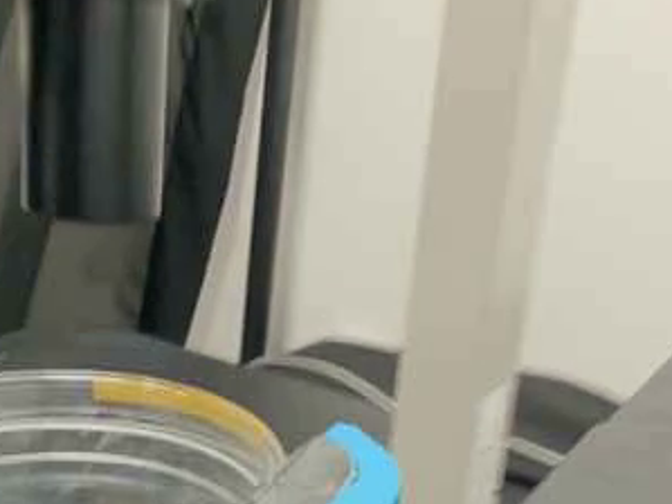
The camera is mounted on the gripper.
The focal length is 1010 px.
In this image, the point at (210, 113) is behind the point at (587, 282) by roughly 264 mm.
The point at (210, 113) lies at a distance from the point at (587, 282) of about 548 mm.
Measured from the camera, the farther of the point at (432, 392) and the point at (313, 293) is the point at (313, 293).
